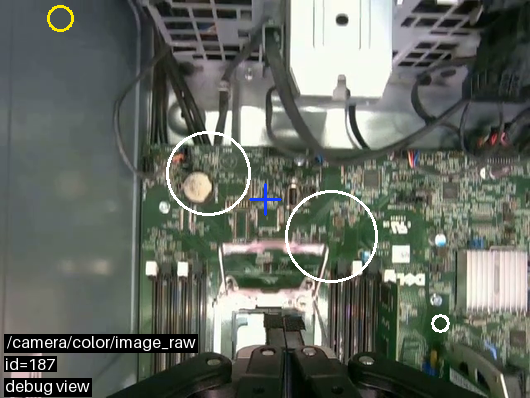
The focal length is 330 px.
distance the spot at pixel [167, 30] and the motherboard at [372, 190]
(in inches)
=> 6.8
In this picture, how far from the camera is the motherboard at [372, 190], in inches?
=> 9.4
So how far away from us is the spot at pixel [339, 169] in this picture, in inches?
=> 9.4
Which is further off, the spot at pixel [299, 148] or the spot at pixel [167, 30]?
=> spot at pixel [299, 148]
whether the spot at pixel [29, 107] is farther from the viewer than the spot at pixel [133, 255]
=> no
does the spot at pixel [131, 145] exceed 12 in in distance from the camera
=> no
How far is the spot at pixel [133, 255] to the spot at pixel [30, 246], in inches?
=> 4.1
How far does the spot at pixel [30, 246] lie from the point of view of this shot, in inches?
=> 4.8
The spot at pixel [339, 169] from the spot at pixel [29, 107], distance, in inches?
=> 7.3
